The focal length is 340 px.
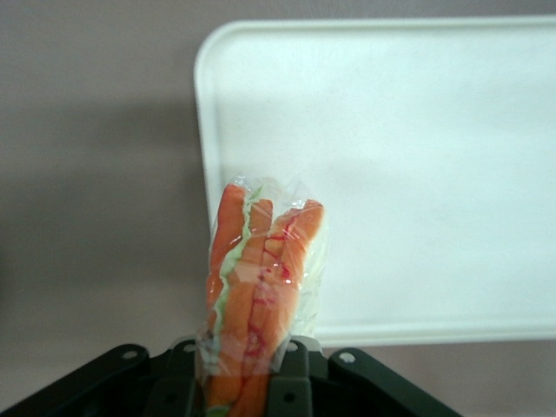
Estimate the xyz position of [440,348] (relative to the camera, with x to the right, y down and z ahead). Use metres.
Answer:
(0.160, 0.135, 0.333)

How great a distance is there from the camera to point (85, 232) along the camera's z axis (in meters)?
0.276

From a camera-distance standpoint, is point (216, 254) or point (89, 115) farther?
point (89, 115)

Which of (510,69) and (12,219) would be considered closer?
(510,69)

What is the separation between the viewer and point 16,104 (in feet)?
0.775

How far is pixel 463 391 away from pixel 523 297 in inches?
4.90

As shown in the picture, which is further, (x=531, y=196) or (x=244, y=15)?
(x=531, y=196)

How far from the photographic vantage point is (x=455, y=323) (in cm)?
32.1

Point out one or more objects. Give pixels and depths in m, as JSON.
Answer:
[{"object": "sandwich", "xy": [261, 278], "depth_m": 0.123}, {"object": "beige tray", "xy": [391, 174], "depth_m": 0.262}]

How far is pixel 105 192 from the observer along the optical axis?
0.863 ft

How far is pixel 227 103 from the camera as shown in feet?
0.779

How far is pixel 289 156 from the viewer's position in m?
0.254

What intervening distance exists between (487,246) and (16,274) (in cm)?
40.9

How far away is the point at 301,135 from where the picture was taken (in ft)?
0.814

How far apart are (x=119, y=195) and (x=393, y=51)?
0.748 feet

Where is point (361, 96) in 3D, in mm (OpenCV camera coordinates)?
(58, -83, 239)

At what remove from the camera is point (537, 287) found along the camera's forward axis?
0.308 metres

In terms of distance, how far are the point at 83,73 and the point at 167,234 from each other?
13.1 cm
